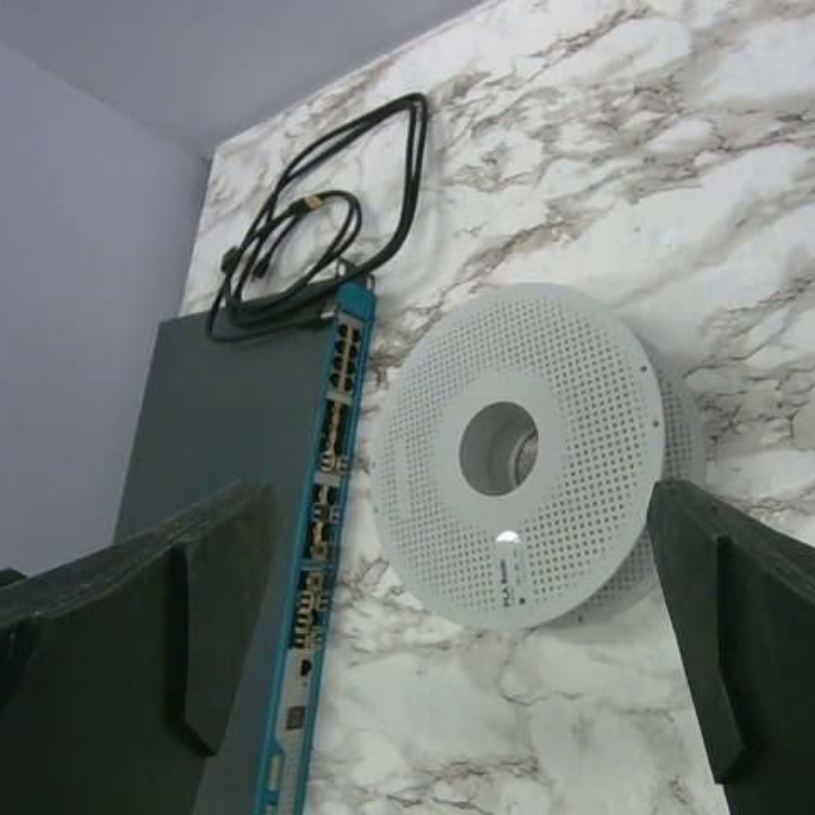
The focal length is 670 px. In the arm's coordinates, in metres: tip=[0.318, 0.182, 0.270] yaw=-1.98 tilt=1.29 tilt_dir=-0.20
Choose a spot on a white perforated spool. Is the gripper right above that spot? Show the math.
White perforated spool: at (542, 348)
Where the gripper would land: (769, 584)
Gap right in the picture ≈ -0.086 m
Gap up in the picture ≈ 0.131 m
Picture right, in the arm's axes = (cos(yaw), sin(yaw)) = (cos(-1.98), sin(-1.98)) = (-0.398, -0.917)
Picture up, in the arm's axes = (-sin(yaw), cos(yaw)) = (0.917, -0.398)
Move = gap right × picture right + gap up × picture up = -0.086 × (-0.398, -0.917) + 0.131 × (0.917, -0.398) = (0.154, 0.027) m
Goal = tip + move = (0.318, 0.182) + (0.154, 0.027) = (0.472, 0.209) m
Distance to move = √(0.154² + 0.027²) = 0.156 m
Lined up (within 0.02 m)? 0.156 ≥ 0.02, so no
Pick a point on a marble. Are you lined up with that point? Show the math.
Marble: at (783, 182)
Where the gripper would land: (769, 584)
Gap right in the picture ≈ 0.045 m
Gap up in the picture ≈ 0.225 m
Picture right, in the arm's axes = (cos(yaw), sin(yaw)) = (cos(-1.98), sin(-1.98)) = (-0.398, -0.917)
Picture up, in the arm's axes = (-sin(yaw), cos(yaw)) = (0.917, -0.398)
Move = gap right × picture right + gap up × picture up = 0.045 × (-0.398, -0.917) + 0.225 × (0.917, -0.398) = (0.188, -0.131) m
Goal = tip + move = (0.318, 0.182) + (0.188, -0.131) = (0.506, 0.051) m
Distance to move = √(0.188² + (-0.131)²) = 0.229 m
Lined up (within 0.02 m)? 0.229 ≥ 0.02, so no
